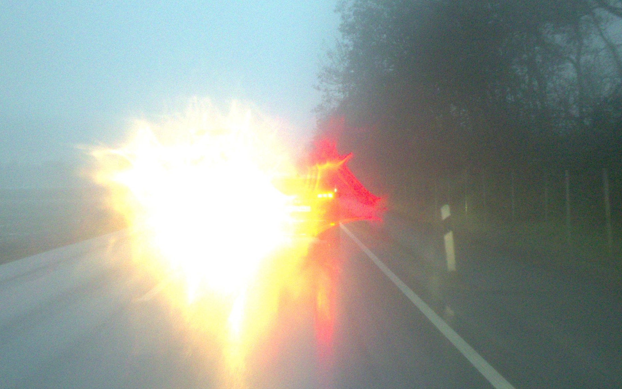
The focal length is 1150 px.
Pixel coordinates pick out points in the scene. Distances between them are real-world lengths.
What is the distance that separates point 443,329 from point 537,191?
24.5 meters

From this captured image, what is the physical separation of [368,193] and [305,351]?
331 centimetres

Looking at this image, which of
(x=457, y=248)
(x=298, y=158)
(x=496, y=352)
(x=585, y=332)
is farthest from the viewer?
(x=298, y=158)

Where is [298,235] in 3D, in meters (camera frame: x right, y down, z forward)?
(-0.26, 0.81, 22.87)

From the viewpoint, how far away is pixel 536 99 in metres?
35.7

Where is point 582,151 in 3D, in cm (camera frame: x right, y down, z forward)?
(724, -114, 3085)

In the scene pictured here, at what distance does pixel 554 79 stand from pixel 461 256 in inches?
631

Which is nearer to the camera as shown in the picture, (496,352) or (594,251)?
(496,352)

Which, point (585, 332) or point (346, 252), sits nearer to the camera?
point (585, 332)

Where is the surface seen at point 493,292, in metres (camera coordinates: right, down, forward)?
(2.70, 1.44, 17.06)

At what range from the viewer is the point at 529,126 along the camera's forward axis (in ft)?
118

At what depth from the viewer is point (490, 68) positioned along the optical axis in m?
33.6

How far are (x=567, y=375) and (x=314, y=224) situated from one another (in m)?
13.8

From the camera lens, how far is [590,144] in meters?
31.1

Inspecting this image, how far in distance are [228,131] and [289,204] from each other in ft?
122

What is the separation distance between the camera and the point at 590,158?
27.3 meters

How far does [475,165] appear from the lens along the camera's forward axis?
156 ft

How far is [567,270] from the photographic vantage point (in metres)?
20.9

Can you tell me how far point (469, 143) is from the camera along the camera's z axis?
48353 mm

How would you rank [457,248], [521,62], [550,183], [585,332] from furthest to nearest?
1. [521,62]
2. [550,183]
3. [457,248]
4. [585,332]

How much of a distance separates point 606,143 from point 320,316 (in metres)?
9.24

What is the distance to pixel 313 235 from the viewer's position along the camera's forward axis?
902 inches

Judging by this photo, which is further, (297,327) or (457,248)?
(297,327)
